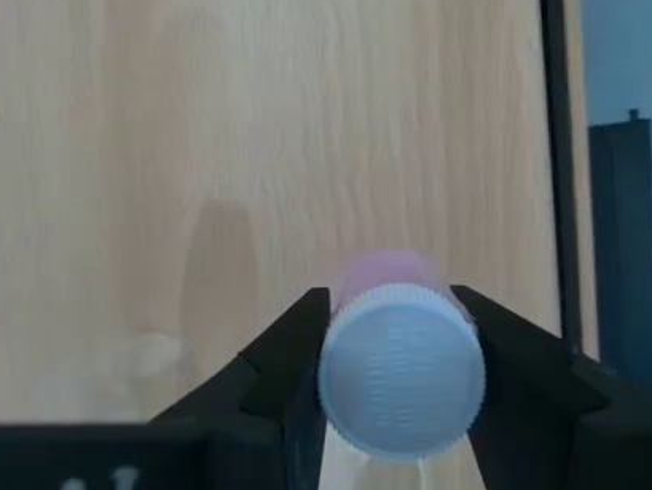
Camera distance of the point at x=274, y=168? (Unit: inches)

5.9 inches

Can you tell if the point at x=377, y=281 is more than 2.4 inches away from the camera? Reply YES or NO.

YES

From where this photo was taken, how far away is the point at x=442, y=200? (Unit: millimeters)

154 millimeters

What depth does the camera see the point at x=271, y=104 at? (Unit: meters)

0.146 meters

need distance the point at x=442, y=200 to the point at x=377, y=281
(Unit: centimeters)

7.6 centimeters

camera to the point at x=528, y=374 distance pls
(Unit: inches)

2.8 inches

